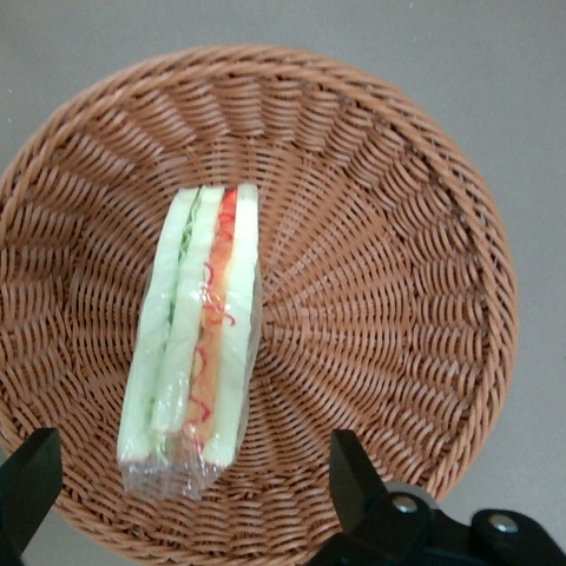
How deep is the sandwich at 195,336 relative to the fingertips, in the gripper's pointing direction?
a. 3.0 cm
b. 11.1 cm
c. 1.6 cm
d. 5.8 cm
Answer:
a.
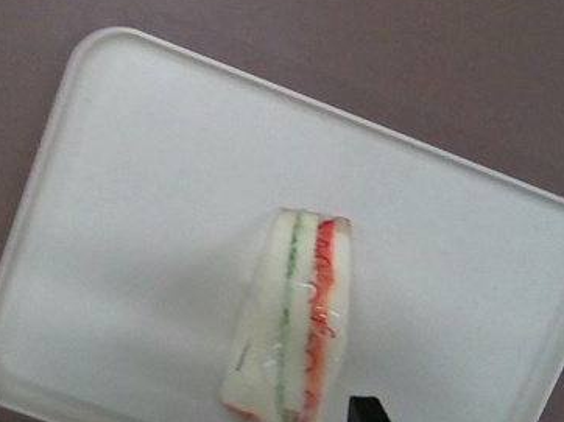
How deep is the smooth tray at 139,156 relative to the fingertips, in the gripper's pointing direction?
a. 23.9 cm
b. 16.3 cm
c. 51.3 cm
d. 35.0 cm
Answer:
a.
